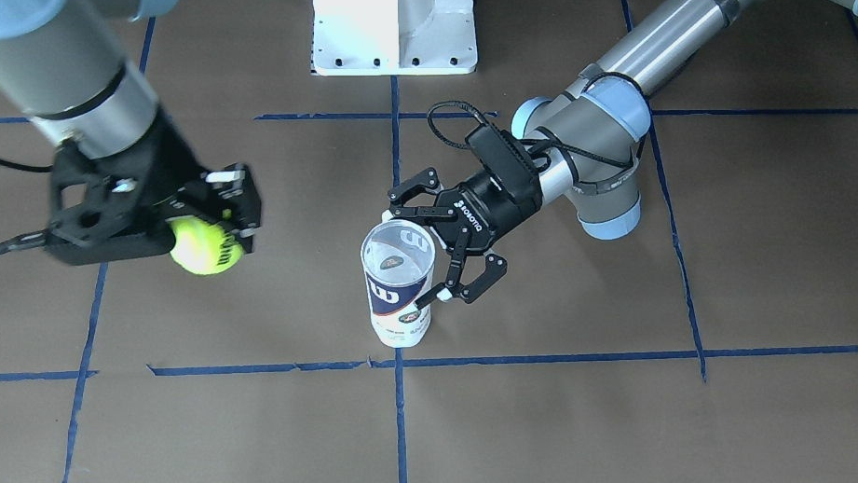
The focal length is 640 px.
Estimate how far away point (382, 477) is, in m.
0.777
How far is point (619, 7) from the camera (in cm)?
111.8
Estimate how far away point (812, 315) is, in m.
0.888
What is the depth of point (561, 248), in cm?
91.7
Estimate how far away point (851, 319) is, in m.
0.887
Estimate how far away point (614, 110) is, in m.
0.673
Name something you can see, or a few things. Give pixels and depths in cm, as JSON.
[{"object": "yellow tennis ball", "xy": [201, 247], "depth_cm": 56.9}, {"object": "clear tennis ball can", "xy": [399, 255], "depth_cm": 75.6}, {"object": "white pedestal column base", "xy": [405, 10], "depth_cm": 99.1}]
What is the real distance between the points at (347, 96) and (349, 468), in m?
0.570
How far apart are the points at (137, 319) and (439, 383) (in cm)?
40.3
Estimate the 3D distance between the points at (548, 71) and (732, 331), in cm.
50.3
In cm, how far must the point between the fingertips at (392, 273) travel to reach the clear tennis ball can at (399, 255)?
6.8
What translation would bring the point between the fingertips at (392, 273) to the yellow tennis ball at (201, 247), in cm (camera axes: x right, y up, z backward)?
-15.9, 2.1, 12.2
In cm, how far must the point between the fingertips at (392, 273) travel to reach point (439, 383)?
19.6
